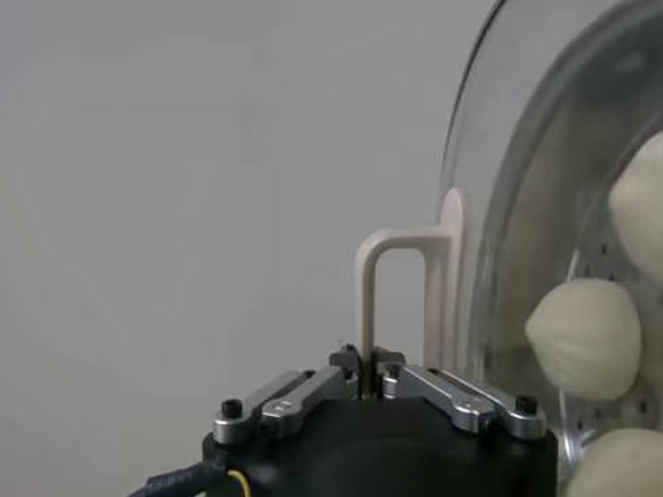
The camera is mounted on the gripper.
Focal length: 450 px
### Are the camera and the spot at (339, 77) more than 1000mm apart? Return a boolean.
False

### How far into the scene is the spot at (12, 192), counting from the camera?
556mm.

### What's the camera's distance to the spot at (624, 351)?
237mm.

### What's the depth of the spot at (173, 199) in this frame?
548mm.

